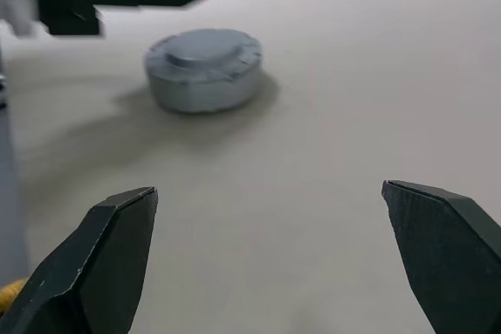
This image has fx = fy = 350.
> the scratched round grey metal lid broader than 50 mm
yes
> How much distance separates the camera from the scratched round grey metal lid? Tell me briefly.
Estimated at 242 mm.
